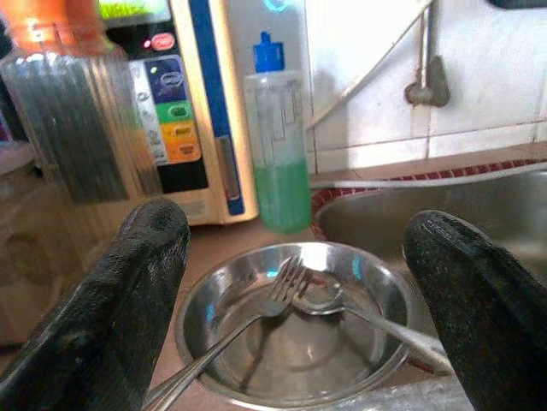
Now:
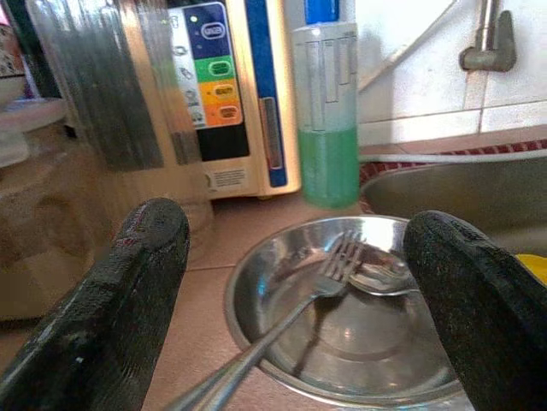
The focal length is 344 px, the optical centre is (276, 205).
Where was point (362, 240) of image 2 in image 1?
[305, 264]
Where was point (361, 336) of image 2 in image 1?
[299, 351]
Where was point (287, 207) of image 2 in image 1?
[246, 233]
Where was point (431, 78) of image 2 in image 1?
[380, 110]
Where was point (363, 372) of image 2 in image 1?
[296, 383]
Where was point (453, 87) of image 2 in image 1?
[401, 118]
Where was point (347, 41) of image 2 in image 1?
[291, 88]
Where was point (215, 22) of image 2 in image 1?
[173, 72]
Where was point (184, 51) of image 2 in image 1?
[145, 97]
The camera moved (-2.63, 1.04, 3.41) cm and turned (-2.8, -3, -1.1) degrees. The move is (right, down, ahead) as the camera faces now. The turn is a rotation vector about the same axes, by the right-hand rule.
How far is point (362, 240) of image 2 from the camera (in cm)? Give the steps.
Same point in image 1: (305, 264)
Lens distortion: small
With the camera's turn undone = (305, 264) rotated by (2.8, 3, 1.1) degrees = (322, 248)
Parallax in x = 322 - 362 = -40 px
Pixels from centre = 322 - 276 = 46 px
Depth = (focal length * move right - pixels from centre * move ahead) / parallax = (344 * (-2.63) - 46 * 3.41) / (-40) = (-904.72 - 156.86) / (-40) = -1061.58 / (-40) = 26.5 cm
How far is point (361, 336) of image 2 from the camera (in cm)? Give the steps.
Same point in image 1: (299, 351)
Lens distortion: small
With the camera's turn undone = (299, 351) rotated by (2.8, 3, 1.1) degrees = (314, 333)
Parallax in x = 314 - 361 = -47 px
Pixels from centre = 314 - 276 = 38 px
Depth = (focal length * move right - pixels from centre * move ahead) / parallax = (344 * (-2.63) - 38 * 3.41) / (-47) = (-904.72 - 129.58) / (-47) = -1034.3 / (-47) = 22.0 cm
